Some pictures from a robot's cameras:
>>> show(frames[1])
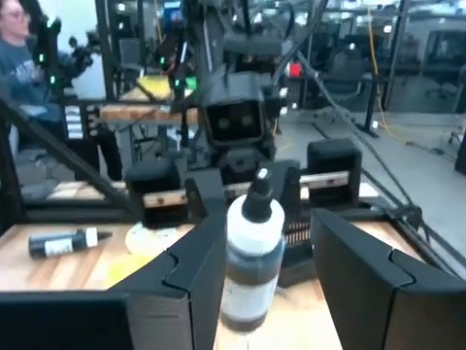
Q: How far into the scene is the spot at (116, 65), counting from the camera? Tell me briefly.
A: 5.4 ft from the camera.
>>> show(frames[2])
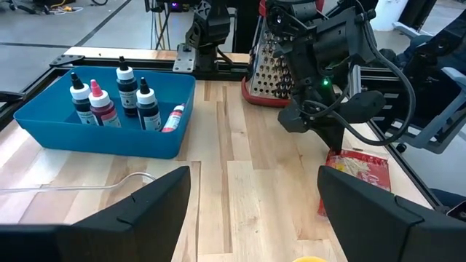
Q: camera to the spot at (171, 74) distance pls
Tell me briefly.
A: The depth is 1.6 ft.
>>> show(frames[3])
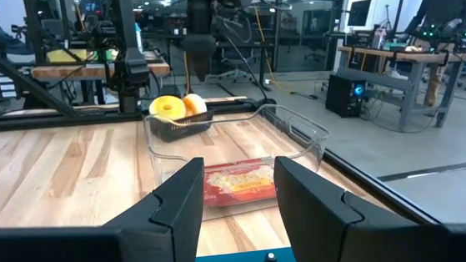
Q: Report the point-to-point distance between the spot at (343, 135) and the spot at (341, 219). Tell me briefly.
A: Around 10.0 ft.
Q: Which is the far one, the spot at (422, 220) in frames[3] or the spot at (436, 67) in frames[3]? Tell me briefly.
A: The spot at (436, 67) in frames[3] is more distant.
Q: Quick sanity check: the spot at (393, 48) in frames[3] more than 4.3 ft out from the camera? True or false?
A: True.
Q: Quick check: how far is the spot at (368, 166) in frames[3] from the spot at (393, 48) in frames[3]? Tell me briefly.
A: About 5.4 ft apart.
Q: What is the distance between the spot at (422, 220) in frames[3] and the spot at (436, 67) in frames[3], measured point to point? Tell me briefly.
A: It's about 10.9 ft.
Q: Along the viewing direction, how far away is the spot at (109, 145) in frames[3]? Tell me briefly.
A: Roughly 1.9 ft.
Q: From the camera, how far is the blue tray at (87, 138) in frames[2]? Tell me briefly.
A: I'd say 1.2 ft.
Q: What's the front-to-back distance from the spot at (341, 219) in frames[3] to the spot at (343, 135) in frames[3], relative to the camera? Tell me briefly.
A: 9.3 ft, approximately.
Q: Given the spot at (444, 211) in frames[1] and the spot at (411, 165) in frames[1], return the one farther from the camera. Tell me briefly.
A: The spot at (411, 165) in frames[1] lies farther out.
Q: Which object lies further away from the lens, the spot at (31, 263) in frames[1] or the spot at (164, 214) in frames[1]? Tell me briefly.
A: The spot at (31, 263) in frames[1] is farther.
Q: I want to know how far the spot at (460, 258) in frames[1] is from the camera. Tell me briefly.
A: Maybe 6.0 ft.
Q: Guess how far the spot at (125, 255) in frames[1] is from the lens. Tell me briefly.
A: I'd estimate 1.7 ft.
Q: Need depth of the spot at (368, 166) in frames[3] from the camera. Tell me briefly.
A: Roughly 7.4 ft.
